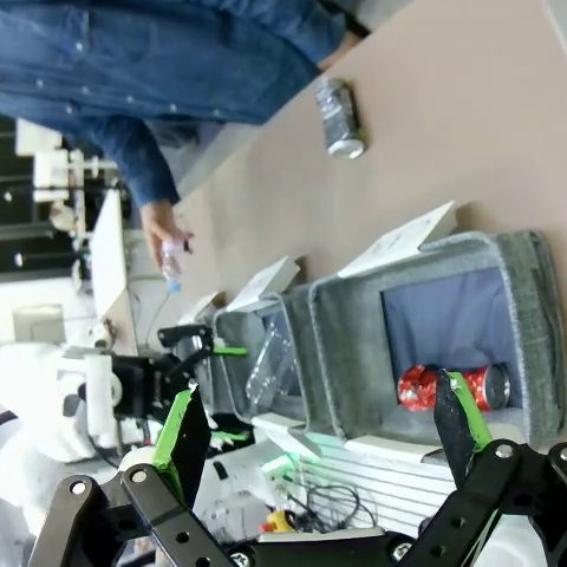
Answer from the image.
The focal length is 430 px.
1. Starting from the middle of the photo, should the arm slide right or left to avoid the red can at (x=487, y=383)?
left
2. If the photo is flipped horizontally, on which side of the dark can at (x=334, y=99) would the red can at (x=487, y=383) appear: left or right?
left
